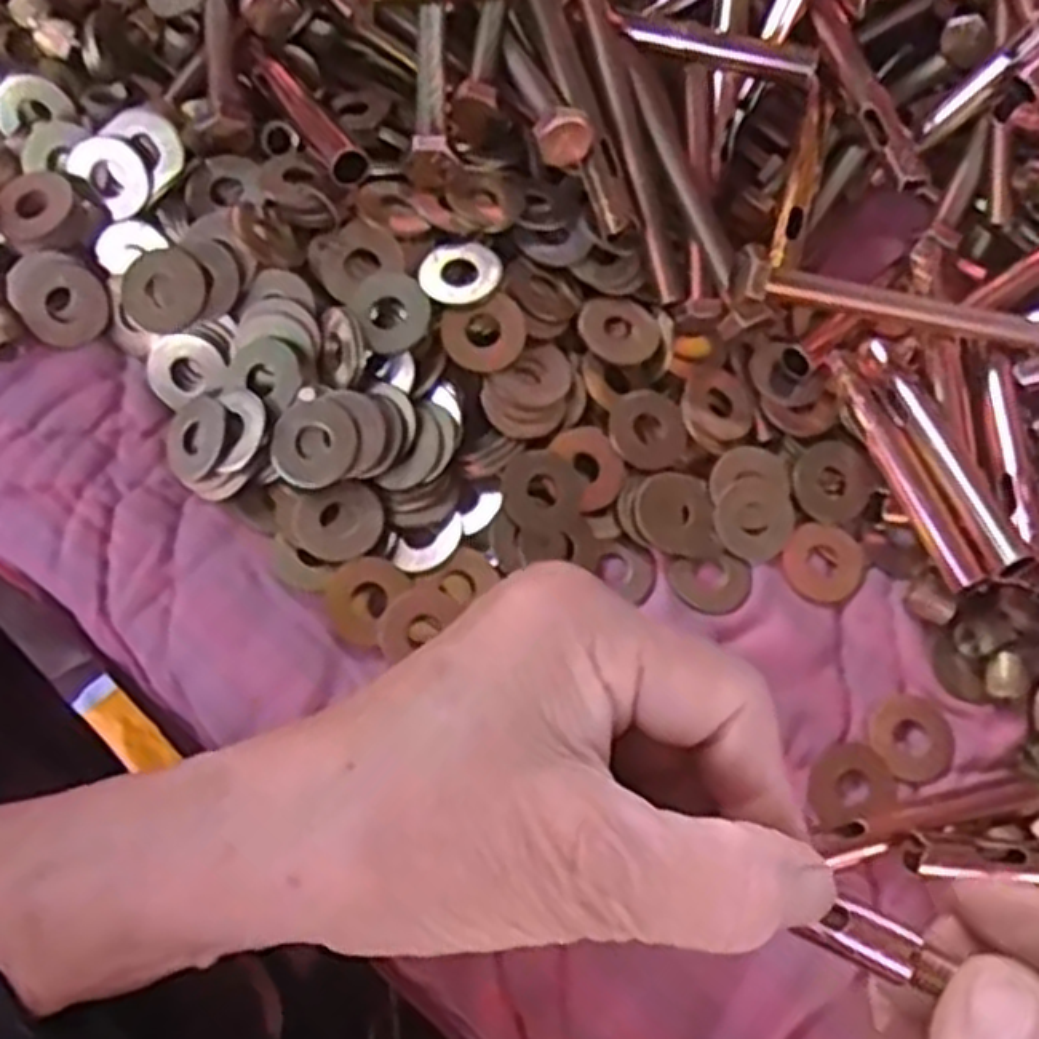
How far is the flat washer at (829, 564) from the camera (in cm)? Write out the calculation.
Edge pixels: (780, 563), (867, 563)
True size: about 2.6 cm
Size in pixels = 867 - 780 = 87 px
Focal length: about 1070 px
Distance from the camera = focal length * true size / size in pixels = 1070 * 2.6 / 87 = 32.0 cm
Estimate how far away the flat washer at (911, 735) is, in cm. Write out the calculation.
Edge pixels: (912, 695), (912, 785)
True size: about 2.6 cm
Size in pixels = 785 - 695 = 90 px
Distance from the camera = focal length * true size / size in pixels = 1070 * 2.6 / 90 = 30.9 cm
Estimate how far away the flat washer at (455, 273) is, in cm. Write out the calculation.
Edge pixels: (417, 273), (503, 273)
True size: about 2.5 cm
Size in pixels = 503 - 417 = 86 px
Distance from the camera = focal length * true size / size in pixels = 1070 * 2.5 / 86 = 31.1 cm
